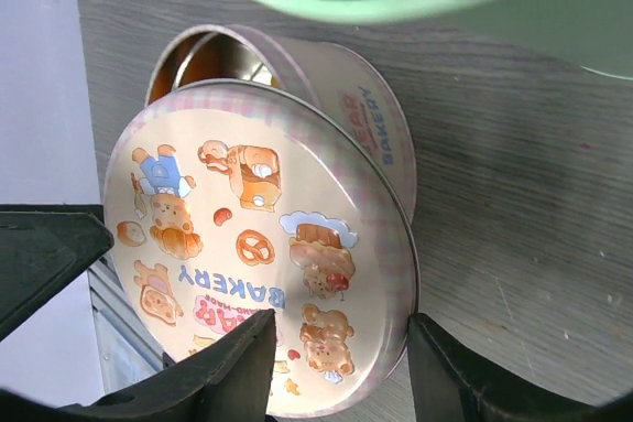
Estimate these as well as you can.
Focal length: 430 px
**Question:** From this photo, how wide is the lid?
a. 0.121 m b. 0.058 m c. 0.174 m d. 0.084 m
**Answer:** a

